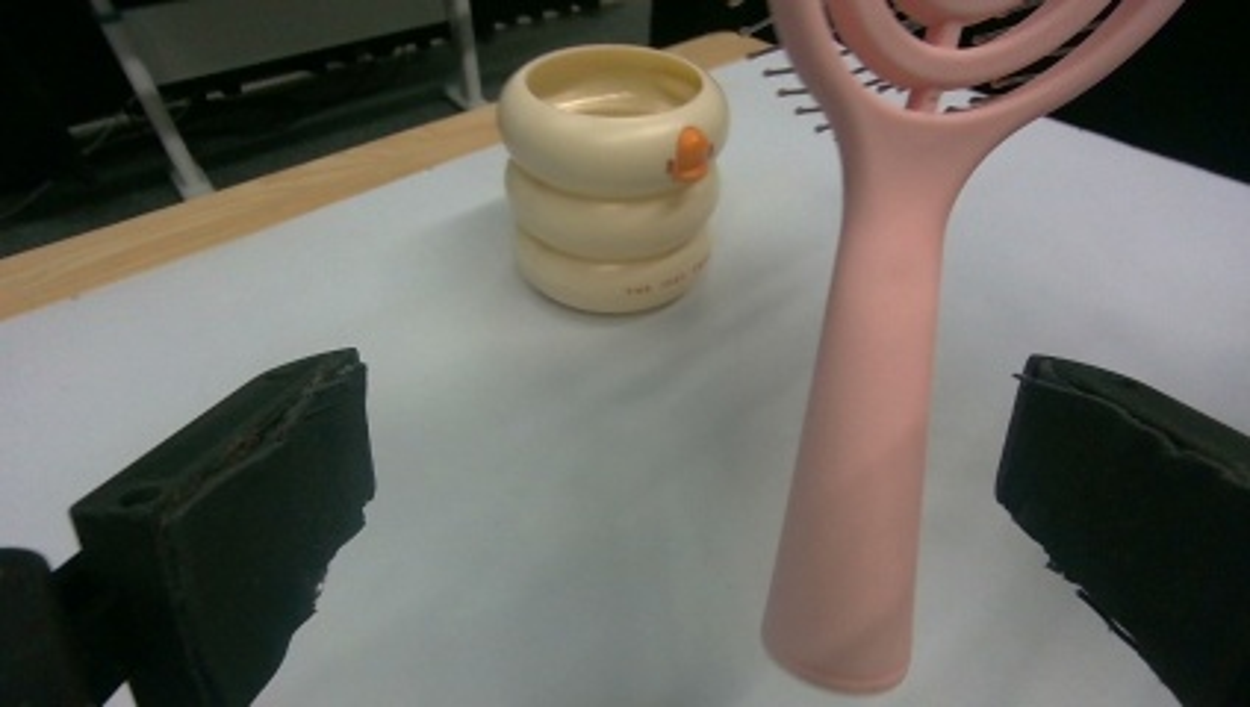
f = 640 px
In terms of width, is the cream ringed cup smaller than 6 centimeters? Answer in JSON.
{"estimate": false}
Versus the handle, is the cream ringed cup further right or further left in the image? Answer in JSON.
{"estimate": "left"}
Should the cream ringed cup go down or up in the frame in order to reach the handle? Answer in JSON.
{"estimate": "down"}
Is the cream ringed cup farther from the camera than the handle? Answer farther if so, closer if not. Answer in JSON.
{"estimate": "farther"}
